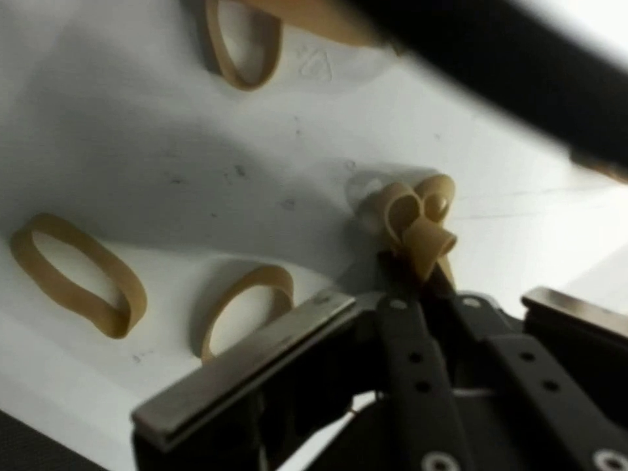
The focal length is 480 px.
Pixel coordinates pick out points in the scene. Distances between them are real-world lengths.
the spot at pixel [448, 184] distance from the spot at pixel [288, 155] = 5.5 cm
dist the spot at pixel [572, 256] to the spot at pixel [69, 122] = 18.2 cm
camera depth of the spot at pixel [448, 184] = 16.1 cm
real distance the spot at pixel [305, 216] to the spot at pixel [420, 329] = 7.4 cm
